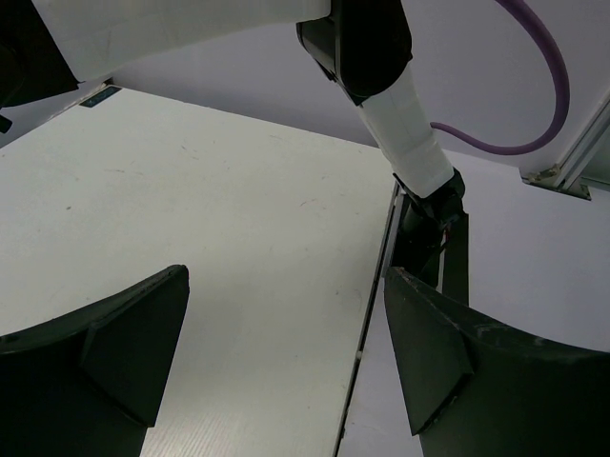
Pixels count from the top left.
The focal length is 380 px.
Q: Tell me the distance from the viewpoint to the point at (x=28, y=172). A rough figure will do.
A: 63 cm
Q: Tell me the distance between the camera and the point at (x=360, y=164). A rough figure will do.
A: 74 cm
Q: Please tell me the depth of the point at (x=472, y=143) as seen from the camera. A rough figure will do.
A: 76 cm
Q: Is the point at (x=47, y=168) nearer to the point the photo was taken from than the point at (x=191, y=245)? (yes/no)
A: No
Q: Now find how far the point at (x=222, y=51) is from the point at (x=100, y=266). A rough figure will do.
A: 53 cm
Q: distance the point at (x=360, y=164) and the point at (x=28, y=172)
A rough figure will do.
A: 59 cm
